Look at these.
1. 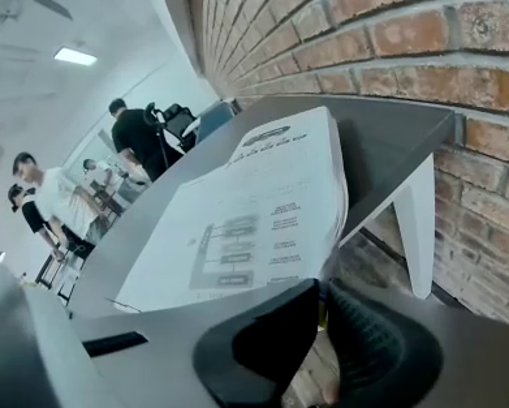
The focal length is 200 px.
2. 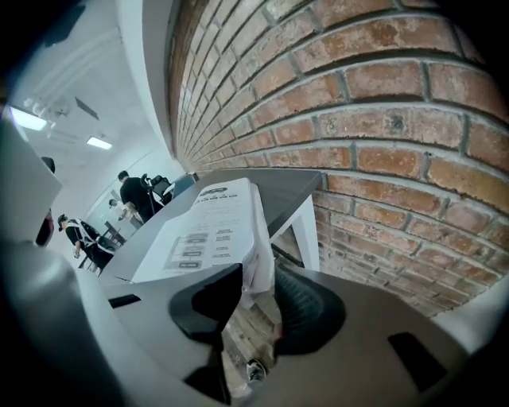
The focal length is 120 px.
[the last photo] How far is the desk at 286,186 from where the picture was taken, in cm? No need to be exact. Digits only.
25
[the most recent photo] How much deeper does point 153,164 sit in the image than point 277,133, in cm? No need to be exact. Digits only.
325
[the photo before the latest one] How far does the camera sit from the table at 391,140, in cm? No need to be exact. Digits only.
16
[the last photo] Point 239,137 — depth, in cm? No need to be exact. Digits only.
40
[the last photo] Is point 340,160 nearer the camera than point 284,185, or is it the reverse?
point 340,160
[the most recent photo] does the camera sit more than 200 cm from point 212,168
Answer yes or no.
No
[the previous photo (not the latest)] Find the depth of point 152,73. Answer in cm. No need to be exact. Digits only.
402
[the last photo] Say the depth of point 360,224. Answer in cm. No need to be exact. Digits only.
24
